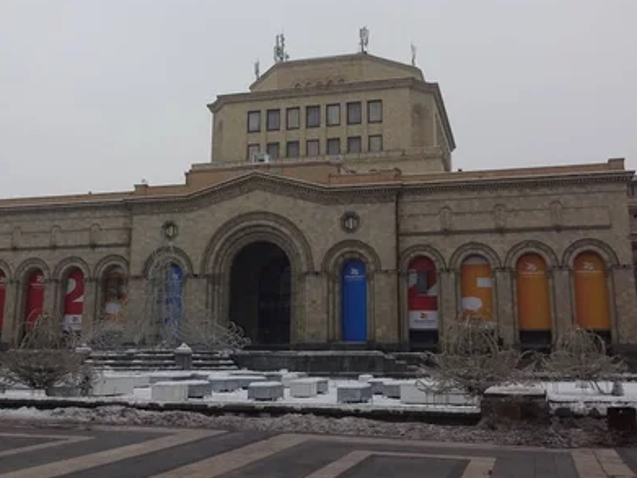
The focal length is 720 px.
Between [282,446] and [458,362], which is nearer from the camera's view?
[282,446]

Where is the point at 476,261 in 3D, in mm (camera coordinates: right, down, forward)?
(8655, 1222, 39938)

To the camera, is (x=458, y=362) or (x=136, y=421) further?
(x=458, y=362)

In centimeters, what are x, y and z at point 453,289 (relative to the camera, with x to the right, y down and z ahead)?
(730, 270, 3948)

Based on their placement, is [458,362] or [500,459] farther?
[458,362]

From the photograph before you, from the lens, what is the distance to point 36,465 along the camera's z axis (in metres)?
10.0

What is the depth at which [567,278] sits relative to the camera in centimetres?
3824

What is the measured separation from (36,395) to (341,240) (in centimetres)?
2364

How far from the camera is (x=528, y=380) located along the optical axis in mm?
19858

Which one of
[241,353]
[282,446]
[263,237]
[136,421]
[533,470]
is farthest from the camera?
[263,237]

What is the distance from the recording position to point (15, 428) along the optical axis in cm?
1435

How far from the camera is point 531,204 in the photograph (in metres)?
39.1

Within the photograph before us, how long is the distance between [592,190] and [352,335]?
591 inches

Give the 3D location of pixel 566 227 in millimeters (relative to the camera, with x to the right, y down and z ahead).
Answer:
(13085, -629, 38495)

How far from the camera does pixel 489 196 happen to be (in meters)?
39.7

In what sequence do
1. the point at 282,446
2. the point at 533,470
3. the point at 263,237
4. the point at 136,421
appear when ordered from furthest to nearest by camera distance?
the point at 263,237, the point at 136,421, the point at 282,446, the point at 533,470

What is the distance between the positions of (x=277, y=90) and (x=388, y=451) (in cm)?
4169

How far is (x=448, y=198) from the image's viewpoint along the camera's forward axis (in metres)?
40.4

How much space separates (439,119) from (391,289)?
17896mm

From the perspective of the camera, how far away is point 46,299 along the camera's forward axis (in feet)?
149

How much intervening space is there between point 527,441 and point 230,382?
12008mm

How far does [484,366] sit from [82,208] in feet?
112

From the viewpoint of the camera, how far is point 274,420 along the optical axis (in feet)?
49.9
